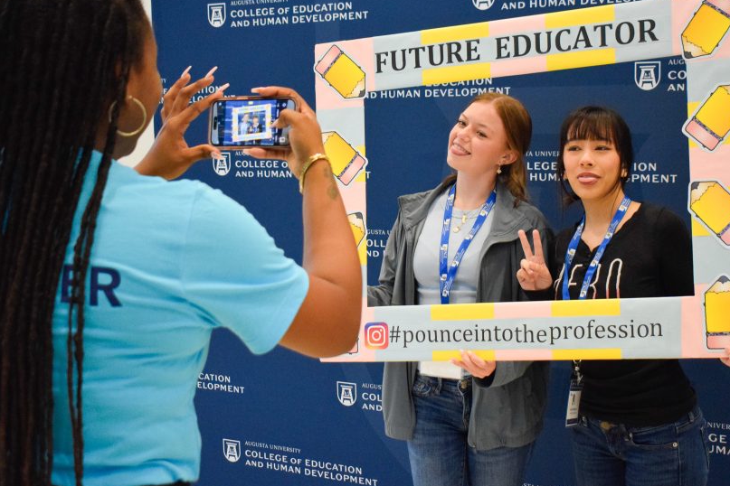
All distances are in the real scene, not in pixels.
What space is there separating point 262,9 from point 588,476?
248cm

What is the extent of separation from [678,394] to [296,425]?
1.96m

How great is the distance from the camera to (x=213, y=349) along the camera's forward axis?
13.2ft

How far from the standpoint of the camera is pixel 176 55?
399cm

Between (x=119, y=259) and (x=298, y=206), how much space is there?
8.75 ft

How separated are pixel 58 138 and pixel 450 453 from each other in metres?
1.88

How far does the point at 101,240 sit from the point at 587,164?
67.2 inches

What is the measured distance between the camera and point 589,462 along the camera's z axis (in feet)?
8.10

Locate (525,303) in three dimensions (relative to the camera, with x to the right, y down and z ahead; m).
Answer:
(0.49, 0.18, 2.44)

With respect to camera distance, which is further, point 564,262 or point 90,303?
point 564,262

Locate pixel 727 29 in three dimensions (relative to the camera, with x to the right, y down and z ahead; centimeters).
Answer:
(104, -61, 227)

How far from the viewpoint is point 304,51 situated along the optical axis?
3679 millimetres

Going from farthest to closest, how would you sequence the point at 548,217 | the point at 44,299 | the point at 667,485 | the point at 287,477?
the point at 287,477, the point at 548,217, the point at 667,485, the point at 44,299

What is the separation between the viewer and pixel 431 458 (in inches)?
105

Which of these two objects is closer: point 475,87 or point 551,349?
point 551,349

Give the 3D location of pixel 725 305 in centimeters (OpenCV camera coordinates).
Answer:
(104, 18, 229)

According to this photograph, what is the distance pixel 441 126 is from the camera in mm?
3351

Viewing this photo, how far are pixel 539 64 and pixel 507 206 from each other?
47 cm

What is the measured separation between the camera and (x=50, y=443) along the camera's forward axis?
1092 mm

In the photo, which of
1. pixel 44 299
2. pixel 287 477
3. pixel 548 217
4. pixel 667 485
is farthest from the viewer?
pixel 287 477

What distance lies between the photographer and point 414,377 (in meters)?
2.72

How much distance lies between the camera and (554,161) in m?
3.13
